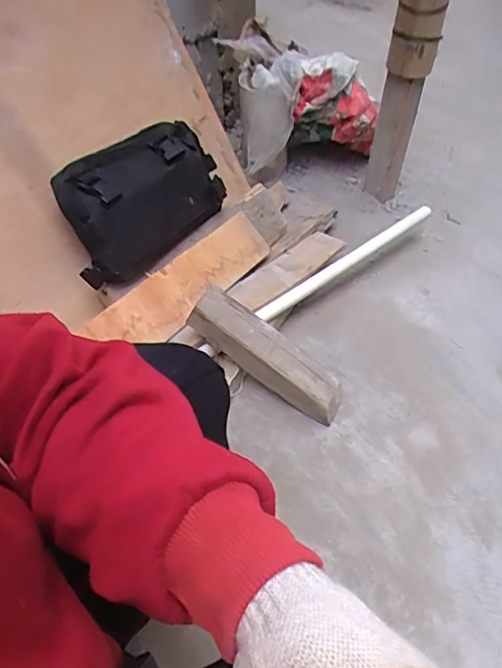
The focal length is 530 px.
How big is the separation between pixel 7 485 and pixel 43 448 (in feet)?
0.088

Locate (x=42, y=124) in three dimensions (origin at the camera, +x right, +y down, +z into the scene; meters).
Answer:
(-0.289, -0.290, 0.732)

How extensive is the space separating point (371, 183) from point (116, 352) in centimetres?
96.8

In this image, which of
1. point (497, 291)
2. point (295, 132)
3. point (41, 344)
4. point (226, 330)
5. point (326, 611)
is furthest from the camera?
point (295, 132)

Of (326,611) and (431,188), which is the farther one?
(431,188)

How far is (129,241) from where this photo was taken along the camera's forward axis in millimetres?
740

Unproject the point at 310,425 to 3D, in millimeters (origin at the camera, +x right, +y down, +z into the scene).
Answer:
(86, 132, 761)

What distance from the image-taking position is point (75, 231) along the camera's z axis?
0.727m

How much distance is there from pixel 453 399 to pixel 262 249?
1.258ft

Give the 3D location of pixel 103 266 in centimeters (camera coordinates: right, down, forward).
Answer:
(-20.6, -9.5, 73.6)

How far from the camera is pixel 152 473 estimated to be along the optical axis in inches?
10.98

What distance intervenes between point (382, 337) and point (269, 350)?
0.755ft

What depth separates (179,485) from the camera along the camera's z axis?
264 millimetres

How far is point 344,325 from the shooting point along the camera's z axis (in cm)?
86.0

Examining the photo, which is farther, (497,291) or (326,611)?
(497,291)

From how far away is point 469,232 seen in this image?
101.5 centimetres

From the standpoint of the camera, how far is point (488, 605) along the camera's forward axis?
60.5cm

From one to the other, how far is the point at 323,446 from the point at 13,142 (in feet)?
1.900

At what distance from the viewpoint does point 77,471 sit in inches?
11.93

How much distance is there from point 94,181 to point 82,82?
6.33 inches

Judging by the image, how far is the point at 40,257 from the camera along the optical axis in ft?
2.390

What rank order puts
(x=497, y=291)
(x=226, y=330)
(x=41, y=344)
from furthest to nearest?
(x=497, y=291) > (x=226, y=330) > (x=41, y=344)

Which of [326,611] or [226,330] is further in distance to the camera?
[226,330]
